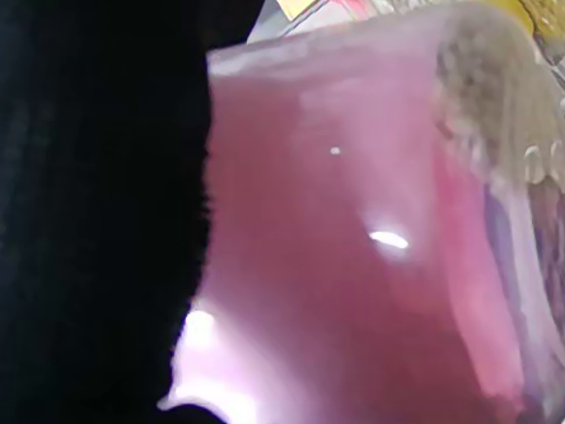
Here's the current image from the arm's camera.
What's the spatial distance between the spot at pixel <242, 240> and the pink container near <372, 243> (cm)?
1.7 cm
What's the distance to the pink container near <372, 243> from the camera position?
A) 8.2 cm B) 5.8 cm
A)
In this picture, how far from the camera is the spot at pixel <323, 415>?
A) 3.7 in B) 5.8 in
A)
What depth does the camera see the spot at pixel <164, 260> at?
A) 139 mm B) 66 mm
B)
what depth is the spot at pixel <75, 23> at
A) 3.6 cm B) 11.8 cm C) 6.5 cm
C)
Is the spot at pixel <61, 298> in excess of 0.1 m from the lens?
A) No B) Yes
A)
